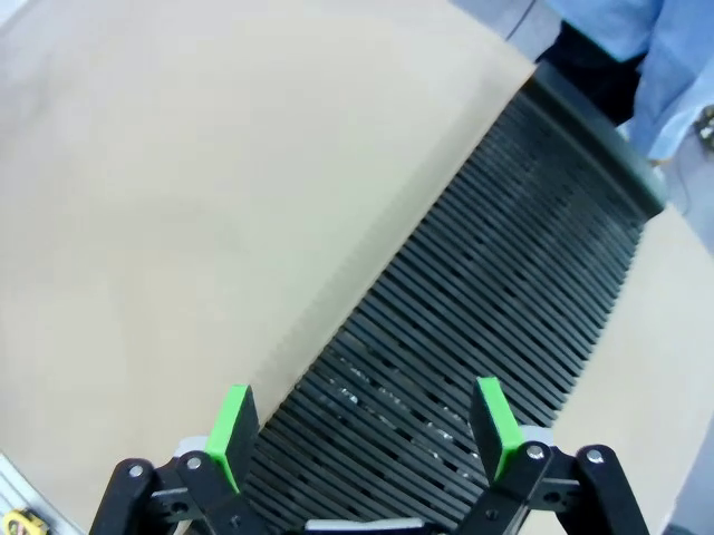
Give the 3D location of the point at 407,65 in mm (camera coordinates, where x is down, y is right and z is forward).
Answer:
(-187, 44, 320)

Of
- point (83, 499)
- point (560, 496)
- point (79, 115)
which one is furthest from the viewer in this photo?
point (79, 115)

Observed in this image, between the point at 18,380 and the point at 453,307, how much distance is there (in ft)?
1.114

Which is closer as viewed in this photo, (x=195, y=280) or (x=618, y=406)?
(x=195, y=280)

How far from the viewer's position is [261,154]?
11.24 inches

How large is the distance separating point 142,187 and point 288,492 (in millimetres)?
238

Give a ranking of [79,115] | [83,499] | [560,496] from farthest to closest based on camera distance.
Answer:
[79,115]
[83,499]
[560,496]

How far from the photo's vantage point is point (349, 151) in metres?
0.296

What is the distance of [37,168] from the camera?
25.5 cm

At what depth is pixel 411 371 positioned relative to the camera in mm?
253

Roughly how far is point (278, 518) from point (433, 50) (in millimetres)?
398

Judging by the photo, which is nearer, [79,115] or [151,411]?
[151,411]

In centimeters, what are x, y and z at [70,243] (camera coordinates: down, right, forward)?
(-2.5, -21.9, 25.2)

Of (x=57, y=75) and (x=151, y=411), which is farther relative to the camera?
(x=57, y=75)

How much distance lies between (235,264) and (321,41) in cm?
21.0

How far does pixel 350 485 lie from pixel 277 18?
1.261ft

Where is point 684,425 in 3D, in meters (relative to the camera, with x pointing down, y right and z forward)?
(0.156, 0.344, 0.302)

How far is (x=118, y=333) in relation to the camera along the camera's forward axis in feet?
0.812

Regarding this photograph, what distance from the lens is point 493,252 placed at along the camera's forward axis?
0.912 feet

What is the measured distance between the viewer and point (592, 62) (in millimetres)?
396

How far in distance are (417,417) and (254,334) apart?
121mm

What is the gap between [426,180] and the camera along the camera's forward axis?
0.302 meters

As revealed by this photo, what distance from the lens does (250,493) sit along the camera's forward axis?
0.223 metres
